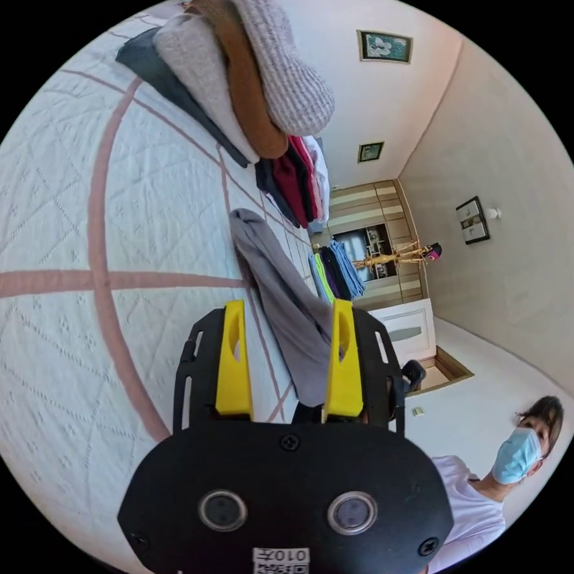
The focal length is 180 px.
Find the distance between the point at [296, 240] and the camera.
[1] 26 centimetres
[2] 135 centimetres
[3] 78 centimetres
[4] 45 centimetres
3
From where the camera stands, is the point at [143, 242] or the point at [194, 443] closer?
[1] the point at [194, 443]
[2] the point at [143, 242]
1
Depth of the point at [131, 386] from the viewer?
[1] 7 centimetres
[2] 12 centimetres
1
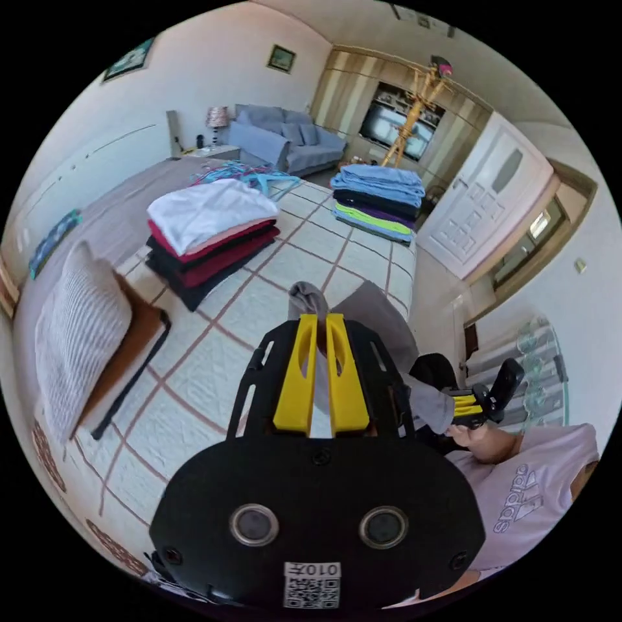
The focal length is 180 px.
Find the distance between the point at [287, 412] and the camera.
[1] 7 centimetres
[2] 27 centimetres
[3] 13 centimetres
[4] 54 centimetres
1
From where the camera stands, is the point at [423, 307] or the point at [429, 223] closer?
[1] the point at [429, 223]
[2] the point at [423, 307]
2
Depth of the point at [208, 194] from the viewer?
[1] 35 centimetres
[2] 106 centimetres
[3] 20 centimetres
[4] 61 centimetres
1
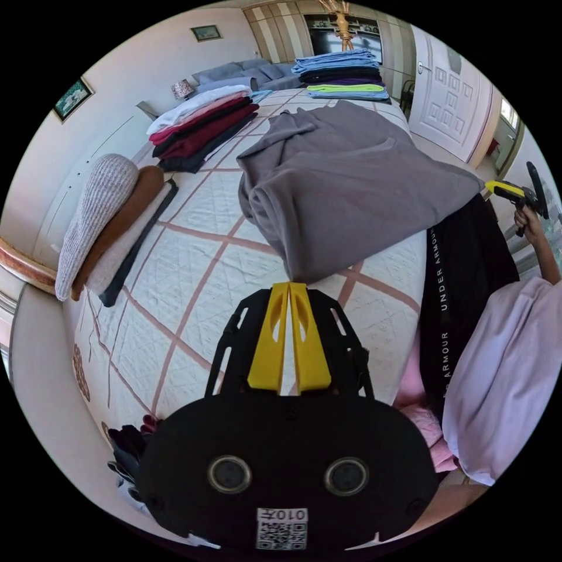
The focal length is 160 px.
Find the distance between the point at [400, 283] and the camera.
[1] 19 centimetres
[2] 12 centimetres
1
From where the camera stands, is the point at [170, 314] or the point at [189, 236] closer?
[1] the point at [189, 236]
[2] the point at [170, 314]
2
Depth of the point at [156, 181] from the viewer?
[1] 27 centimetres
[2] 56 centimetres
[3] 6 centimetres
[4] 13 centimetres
1
